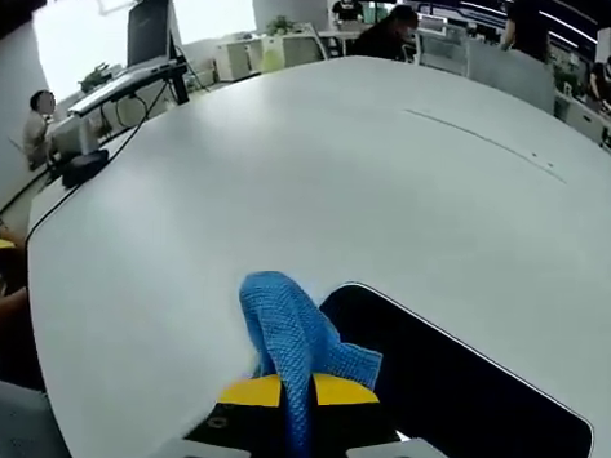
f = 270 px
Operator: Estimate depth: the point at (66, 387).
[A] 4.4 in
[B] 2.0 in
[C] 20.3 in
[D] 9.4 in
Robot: [A] 4.4 in
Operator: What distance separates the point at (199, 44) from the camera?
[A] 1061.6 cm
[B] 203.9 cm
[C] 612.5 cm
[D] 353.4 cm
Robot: [D] 353.4 cm
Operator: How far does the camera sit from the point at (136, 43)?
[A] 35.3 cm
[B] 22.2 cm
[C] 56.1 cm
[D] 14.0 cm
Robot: [C] 56.1 cm
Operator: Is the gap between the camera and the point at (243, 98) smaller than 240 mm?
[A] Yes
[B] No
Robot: [B] No
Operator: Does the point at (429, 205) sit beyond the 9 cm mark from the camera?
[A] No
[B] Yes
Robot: [B] Yes
